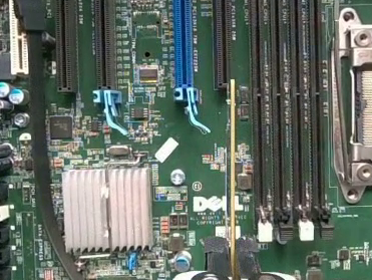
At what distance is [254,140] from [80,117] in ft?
0.308

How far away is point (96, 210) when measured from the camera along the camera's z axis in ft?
0.682

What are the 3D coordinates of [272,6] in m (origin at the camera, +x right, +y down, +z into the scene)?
(0.046, -0.071, 0.205)

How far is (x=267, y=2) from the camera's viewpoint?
0.207 m

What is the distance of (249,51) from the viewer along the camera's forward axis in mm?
210

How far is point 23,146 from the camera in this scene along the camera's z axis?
8.58 inches

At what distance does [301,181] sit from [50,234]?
0.444 feet

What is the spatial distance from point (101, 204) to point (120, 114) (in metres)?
0.049

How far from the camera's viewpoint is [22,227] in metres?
0.219

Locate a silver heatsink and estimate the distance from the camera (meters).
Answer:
(108, 208), 0.210 meters

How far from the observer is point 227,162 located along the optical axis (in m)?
0.213

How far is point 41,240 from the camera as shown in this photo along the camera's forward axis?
0.219 m

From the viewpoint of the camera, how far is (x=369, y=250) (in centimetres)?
21.2

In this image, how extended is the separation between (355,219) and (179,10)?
14.6cm

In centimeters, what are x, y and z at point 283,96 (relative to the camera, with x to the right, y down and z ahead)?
(5.2, -2.3, 20.7)

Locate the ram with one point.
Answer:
(233, 185)

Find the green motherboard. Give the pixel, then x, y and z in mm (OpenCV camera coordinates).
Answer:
(144, 36), at (-22, -55, 212)
